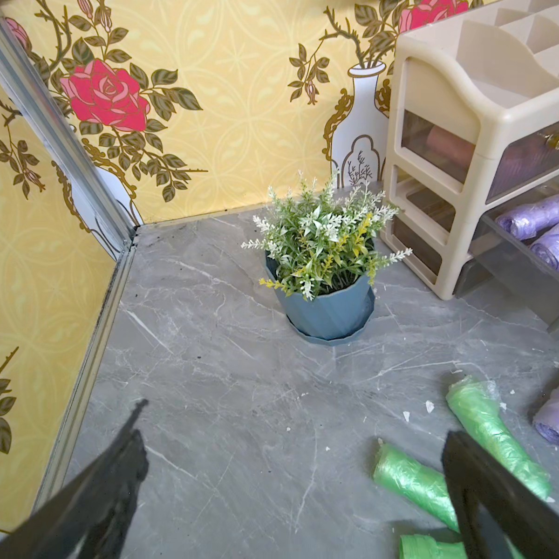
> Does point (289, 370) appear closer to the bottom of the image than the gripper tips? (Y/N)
N.
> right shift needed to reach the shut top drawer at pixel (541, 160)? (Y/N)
Y.
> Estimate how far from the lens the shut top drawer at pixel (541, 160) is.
0.327 m.
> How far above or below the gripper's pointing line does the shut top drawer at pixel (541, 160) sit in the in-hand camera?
Up 0.037 m.
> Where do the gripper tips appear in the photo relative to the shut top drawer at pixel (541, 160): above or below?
Below.
